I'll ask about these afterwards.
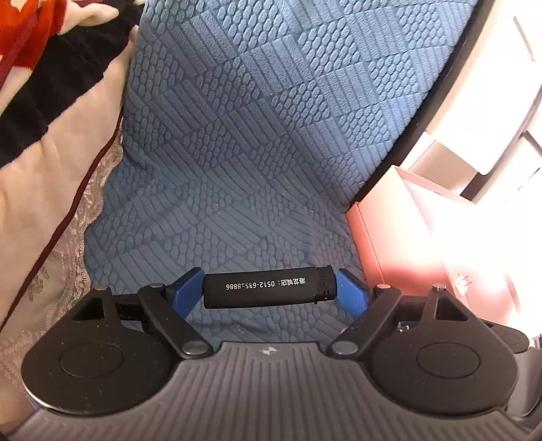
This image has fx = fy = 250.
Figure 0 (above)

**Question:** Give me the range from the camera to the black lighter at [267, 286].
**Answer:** 129 millimeters

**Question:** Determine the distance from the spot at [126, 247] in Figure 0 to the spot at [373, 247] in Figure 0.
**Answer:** 308 millimeters

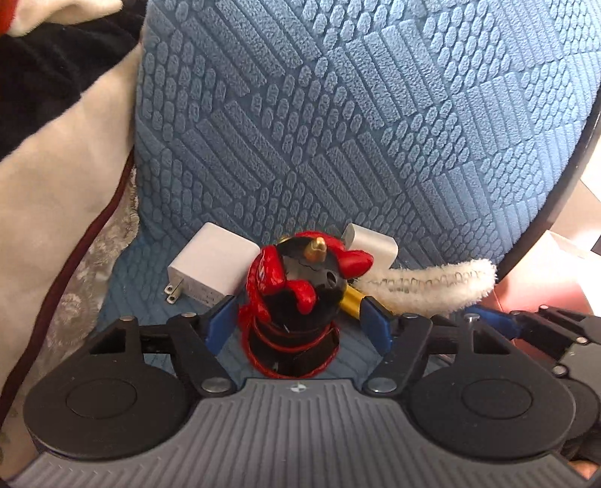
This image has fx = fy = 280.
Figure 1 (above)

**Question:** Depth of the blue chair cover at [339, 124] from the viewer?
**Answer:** 166 millimeters

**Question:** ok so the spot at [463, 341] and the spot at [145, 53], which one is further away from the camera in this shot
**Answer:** The spot at [145, 53]

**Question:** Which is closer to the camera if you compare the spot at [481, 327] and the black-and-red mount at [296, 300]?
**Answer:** The spot at [481, 327]

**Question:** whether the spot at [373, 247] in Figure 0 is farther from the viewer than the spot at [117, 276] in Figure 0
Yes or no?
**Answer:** Yes

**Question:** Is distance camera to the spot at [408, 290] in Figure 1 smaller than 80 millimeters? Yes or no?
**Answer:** No

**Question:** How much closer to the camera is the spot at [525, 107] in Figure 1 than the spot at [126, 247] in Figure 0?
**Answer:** 97 millimeters

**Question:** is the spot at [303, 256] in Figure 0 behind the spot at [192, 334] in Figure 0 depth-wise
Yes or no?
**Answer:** Yes

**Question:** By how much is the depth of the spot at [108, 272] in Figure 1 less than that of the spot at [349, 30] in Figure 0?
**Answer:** 38 millimeters

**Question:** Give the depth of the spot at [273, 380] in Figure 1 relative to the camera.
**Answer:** 63 millimeters

